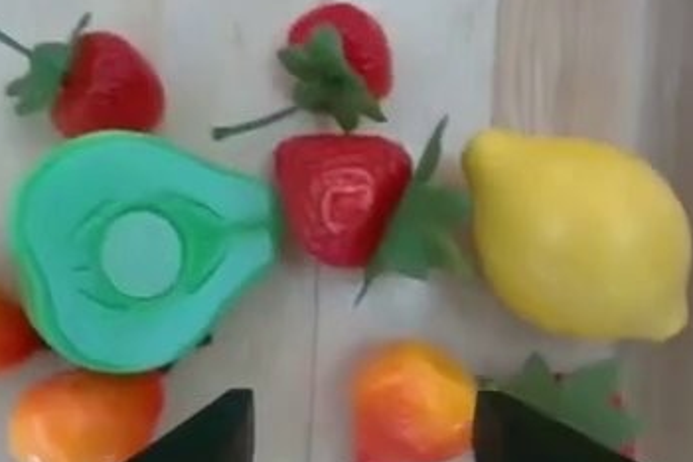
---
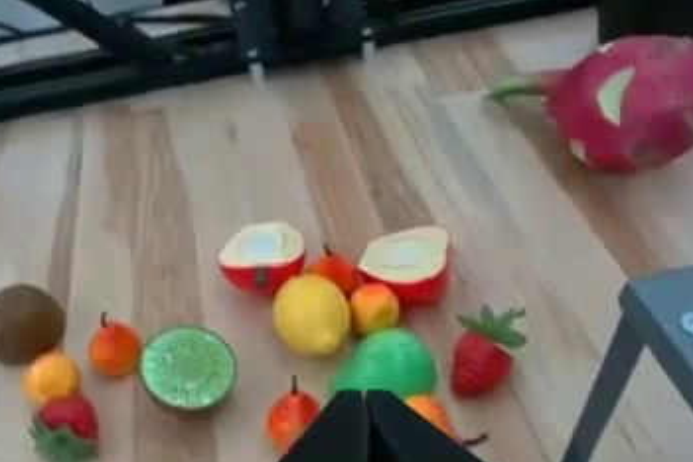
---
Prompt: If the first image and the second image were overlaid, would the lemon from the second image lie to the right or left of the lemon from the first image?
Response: left

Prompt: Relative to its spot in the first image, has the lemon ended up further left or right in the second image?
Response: left

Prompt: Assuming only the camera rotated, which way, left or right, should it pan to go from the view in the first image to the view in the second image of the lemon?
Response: right

